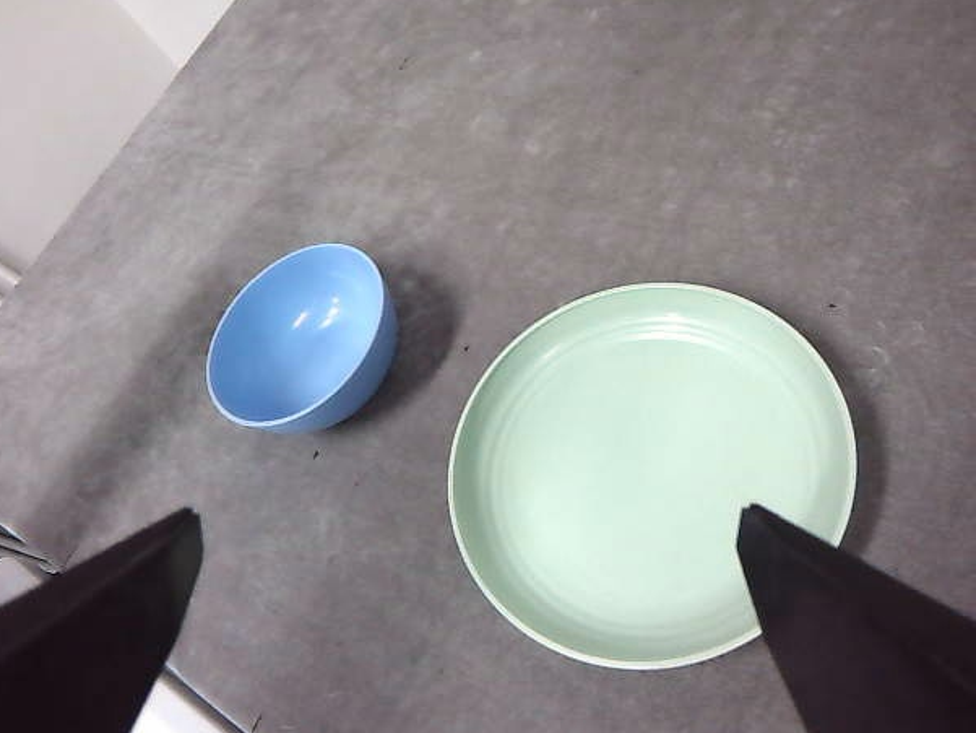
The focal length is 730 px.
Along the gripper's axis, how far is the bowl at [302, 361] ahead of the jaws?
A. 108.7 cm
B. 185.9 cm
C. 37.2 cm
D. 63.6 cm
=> C
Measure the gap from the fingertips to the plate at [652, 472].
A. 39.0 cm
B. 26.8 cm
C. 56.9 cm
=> B
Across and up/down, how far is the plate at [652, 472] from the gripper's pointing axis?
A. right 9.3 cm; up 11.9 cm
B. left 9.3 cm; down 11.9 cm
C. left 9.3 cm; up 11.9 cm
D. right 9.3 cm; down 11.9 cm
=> D
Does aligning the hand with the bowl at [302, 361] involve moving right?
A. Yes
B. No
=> B
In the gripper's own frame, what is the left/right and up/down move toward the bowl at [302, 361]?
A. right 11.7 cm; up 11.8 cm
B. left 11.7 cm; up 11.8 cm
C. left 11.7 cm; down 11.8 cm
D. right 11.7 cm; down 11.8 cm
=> C
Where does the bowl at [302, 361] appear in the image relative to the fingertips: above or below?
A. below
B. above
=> B
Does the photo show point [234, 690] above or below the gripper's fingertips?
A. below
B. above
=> A
